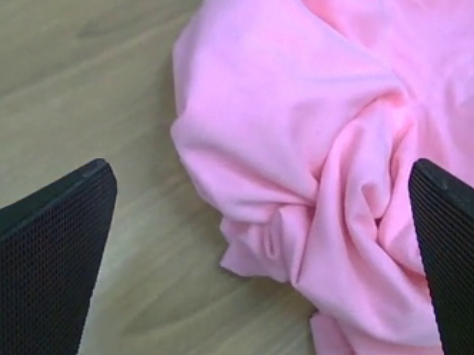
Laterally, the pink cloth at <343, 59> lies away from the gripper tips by 3.7 centimeters to the right.
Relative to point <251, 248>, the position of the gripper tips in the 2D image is higher.
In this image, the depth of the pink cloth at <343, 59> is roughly 28.1 centimeters.
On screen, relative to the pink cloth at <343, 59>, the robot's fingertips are lower.
